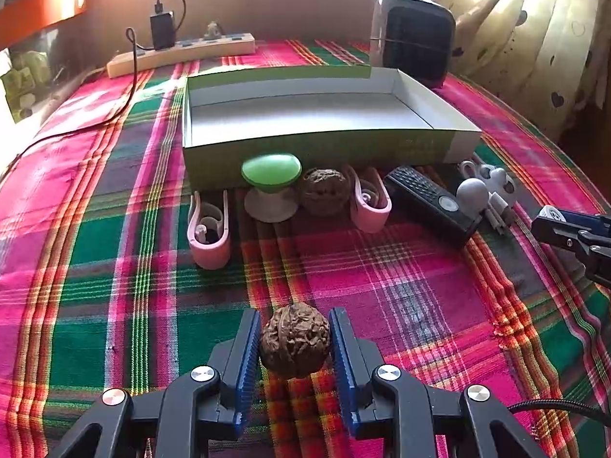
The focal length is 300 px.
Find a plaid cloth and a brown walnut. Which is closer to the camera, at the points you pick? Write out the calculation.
Plaid cloth: at (99, 279), depth ≈ 14.3 cm
Brown walnut: at (295, 341), depth ≈ 10.0 cm
Comparison: 10.0 < 14.3
Closer: brown walnut
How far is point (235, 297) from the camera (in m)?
0.143
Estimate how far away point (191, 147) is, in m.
0.159
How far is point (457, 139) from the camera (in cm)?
21.1
